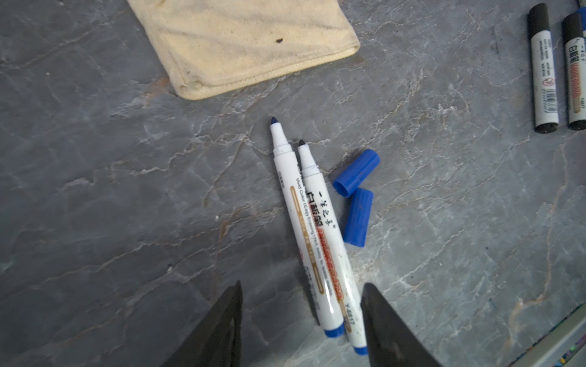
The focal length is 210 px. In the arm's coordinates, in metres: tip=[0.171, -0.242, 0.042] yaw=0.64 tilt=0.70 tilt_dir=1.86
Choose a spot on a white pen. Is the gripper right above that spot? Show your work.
White pen: pixel (328, 310)
Where the gripper would land: (280, 281)
Gap right in the image ≈ 0.025 m
Gap up in the image ≈ -0.012 m
Image right, in the arm's axes = (cos(yaw), sin(yaw)) = (cos(0.64), sin(0.64)) = (0.802, 0.597)
Image up, in the arm's axes = (-sin(yaw), cos(yaw)) = (-0.597, 0.802)
Move = gap right · image right + gap up · image up = 0.025 · (0.802, 0.597) + (-0.012) · (-0.597, 0.802) = (0.027, 0.005) m
Target = tip + move = (0.171, -0.242) + (0.027, 0.005) = (0.198, -0.237) m
Distance to move = √(0.027² + 0.005²) = 0.027 m
Lined up (within 0.02 m)? 0.027 ≥ 0.02, so no
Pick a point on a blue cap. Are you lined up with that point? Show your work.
Blue cap: pixel (365, 163)
Where the gripper would land: (280, 281)
Gap right in the image ≈ 0.053 m
Gap up in the image ≈ 0.068 m
Image right, in the arm's axes = (cos(yaw), sin(yaw)) = (cos(0.64), sin(0.64)) = (0.802, 0.597)
Image up, in the arm's axes = (-sin(yaw), cos(yaw)) = (-0.597, 0.802)
Move = gap right · image right + gap up · image up = 0.053 · (0.802, 0.597) + 0.068 · (-0.597, 0.802) = (0.002, 0.086) m
Target = tip + move = (0.171, -0.242) + (0.002, 0.086) = (0.173, -0.156) m
Distance to move = √(0.002² + 0.086²) = 0.086 m
Lined up (within 0.02 m)? 0.086 ≥ 0.02, so no
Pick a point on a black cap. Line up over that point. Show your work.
Black cap: pixel (538, 13)
Where the gripper would land: (280, 281)
Gap right in the image ≈ 0.275 m
Gap up in the image ≈ 0.239 m
Image right, in the arm's axes = (cos(yaw), sin(yaw)) = (cos(0.64), sin(0.64)) = (0.802, 0.597)
Image up, in the arm's axes = (-sin(yaw), cos(yaw)) = (-0.597, 0.802)
Move = gap right · image right + gap up · image up = 0.275 · (0.802, 0.597) + 0.239 · (-0.597, 0.802) = (0.078, 0.356) m
Target = tip + move = (0.171, -0.242) + (0.078, 0.356) = (0.249, 0.114) m
Distance to move = √(0.078² + 0.356²) = 0.364 m
Lined up to begin with (within 0.02 m)? 0.364 ≥ 0.02, so no
